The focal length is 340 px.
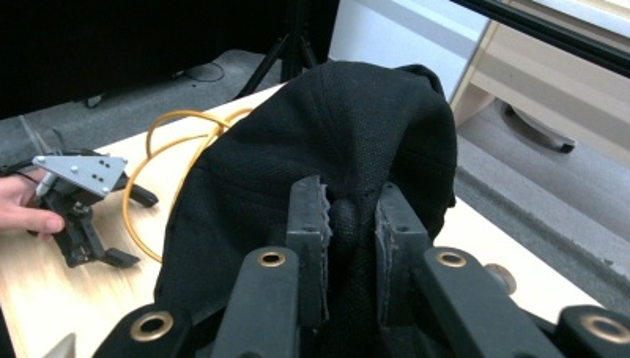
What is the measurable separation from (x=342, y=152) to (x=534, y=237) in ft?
4.95

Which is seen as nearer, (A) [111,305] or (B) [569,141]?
(A) [111,305]

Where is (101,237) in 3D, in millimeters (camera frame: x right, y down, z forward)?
(-283, 77, 448)

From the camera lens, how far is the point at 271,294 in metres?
0.06

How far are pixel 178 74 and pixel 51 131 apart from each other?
24.58 inches

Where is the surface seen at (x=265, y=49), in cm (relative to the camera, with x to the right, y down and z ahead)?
(-27.7, -72.0, 191.4)

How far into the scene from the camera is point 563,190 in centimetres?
153.9

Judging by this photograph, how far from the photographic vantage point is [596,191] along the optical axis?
1563mm

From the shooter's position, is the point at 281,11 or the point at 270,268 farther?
the point at 281,11

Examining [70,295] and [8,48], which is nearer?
[70,295]

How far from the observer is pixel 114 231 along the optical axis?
0.46 m

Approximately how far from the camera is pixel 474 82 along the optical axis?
56.33 inches

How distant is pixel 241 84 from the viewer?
1.79m

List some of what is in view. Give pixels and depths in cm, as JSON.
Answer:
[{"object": "cap", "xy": [326, 126], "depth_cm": 12.8}]

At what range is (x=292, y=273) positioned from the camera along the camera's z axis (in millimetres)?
66

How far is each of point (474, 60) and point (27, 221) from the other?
147.4 centimetres

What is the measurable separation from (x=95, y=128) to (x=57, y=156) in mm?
1303

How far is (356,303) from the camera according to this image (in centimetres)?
8.8
